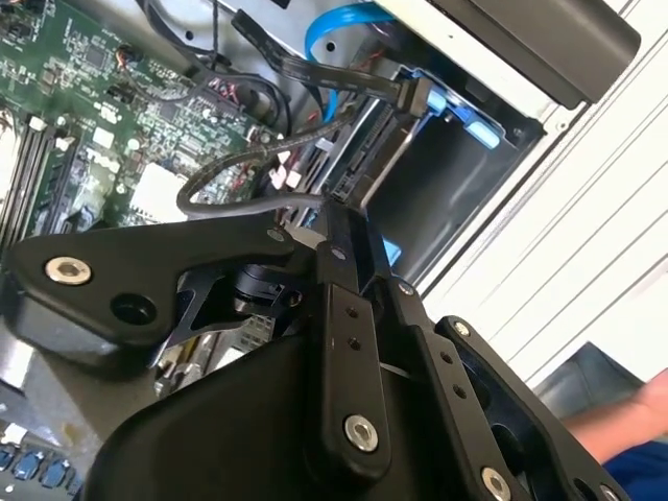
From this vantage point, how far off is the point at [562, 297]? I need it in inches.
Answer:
16.4 in
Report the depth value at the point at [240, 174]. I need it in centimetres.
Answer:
32.5 cm
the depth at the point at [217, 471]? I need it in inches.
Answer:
2.3 in
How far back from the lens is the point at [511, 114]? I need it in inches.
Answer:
7.1 in
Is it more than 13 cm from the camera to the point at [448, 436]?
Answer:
No
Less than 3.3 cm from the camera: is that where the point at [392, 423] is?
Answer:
No
